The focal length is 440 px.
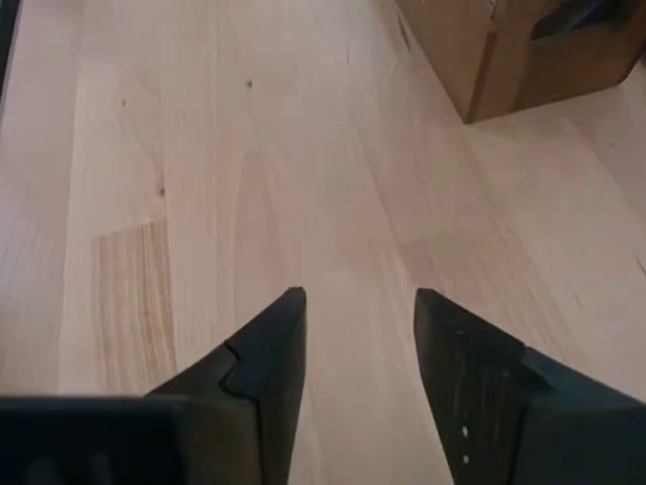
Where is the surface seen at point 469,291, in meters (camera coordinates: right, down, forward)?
(0.055, 0.019, 0.165)

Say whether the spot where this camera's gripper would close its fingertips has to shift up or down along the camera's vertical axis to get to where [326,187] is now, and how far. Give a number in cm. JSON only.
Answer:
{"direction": "up", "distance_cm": 4.3}

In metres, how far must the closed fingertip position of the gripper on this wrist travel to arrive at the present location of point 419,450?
0.06

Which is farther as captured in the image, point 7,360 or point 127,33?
point 127,33

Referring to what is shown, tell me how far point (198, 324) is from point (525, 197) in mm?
143

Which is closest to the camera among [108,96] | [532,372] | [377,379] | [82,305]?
[532,372]

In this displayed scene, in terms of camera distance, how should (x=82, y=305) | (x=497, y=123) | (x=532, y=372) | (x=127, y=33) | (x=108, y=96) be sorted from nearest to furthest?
1. (x=532, y=372)
2. (x=82, y=305)
3. (x=497, y=123)
4. (x=108, y=96)
5. (x=127, y=33)

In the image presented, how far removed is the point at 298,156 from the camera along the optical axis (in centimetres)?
20.5

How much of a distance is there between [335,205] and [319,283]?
37mm

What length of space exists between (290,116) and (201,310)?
105 mm

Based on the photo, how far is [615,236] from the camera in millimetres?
168

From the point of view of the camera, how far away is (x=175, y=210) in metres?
0.20

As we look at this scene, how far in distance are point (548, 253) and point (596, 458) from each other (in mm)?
136

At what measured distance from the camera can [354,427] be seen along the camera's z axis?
0.481 ft

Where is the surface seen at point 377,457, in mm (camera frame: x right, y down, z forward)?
(18, 70, 142)

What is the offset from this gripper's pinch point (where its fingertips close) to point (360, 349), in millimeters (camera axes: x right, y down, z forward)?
(3, 20, 50)

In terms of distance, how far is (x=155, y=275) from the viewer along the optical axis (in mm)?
183

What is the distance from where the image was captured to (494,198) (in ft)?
0.60

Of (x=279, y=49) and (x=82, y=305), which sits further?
(x=279, y=49)

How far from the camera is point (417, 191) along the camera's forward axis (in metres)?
0.19

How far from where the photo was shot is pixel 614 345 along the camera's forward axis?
15.0 centimetres

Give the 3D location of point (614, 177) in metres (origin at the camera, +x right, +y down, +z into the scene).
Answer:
(0.122, -0.027, 0.181)

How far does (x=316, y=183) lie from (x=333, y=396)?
9.2 cm

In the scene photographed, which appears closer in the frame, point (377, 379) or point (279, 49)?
point (377, 379)

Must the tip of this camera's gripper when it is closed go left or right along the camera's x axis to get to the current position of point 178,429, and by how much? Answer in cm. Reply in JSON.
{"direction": "left", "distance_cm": 2.2}

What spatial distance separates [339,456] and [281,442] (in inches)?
3.17

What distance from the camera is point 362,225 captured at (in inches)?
7.22
